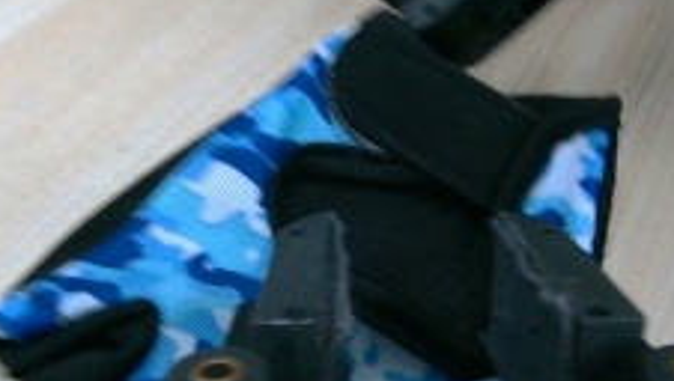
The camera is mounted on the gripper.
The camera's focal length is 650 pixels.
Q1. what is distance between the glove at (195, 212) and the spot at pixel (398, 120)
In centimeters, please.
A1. 4.4 cm.

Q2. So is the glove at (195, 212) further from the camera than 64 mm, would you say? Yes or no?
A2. Yes.

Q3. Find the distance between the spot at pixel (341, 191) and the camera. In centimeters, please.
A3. 12.9 cm.

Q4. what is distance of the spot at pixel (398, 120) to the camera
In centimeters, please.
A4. 13.2 cm.

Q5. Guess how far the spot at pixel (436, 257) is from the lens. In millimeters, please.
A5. 105 mm.

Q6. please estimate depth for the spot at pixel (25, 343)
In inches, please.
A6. 4.2 in.

